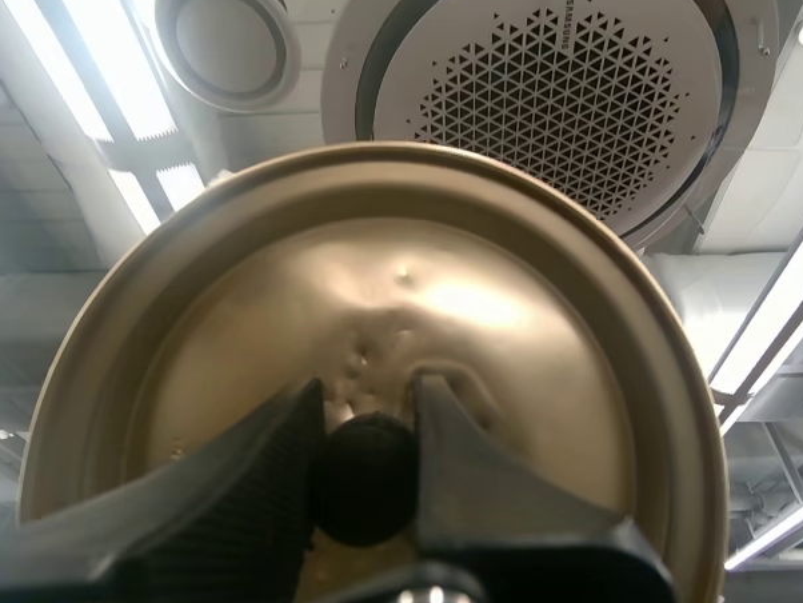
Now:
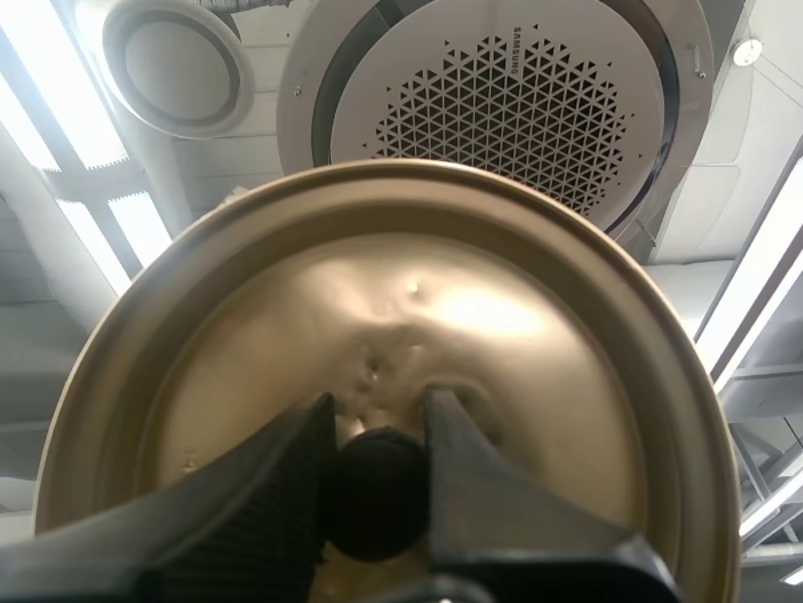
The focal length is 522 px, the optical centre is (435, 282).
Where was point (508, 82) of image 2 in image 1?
[558, 57]
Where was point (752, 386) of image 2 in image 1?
[798, 384]
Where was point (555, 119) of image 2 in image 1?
[605, 97]
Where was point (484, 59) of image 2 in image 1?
[534, 33]
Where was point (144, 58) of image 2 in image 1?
[194, 29]
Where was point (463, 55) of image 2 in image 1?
[512, 29]
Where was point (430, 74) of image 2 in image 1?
[477, 48]
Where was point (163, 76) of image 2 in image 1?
[212, 48]
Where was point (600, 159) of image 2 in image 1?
[650, 140]
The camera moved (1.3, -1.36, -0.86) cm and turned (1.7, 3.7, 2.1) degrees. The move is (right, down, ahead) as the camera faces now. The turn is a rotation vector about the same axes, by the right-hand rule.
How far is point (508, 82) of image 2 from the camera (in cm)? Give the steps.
In image 1: (558, 57)
Lens distortion: small
With the camera's turn undone = (558, 57) rotated by (-1.7, -3.7, -2.1) degrees = (514, 74)
Shift in y = 74 - 82 = -8 px, too small to triangulate
Estimated depth ~ 117.5 cm
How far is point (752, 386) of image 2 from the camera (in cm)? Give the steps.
In image 1: (798, 384)
Lens distortion: small
With the camera's turn undone = (798, 384) rotated by (-1.7, -3.7, -2.1) degrees = (756, 383)
Shift in x = 756 - 752 = 4 px, too small to triangulate
Estimated depth ~ 247.8 cm
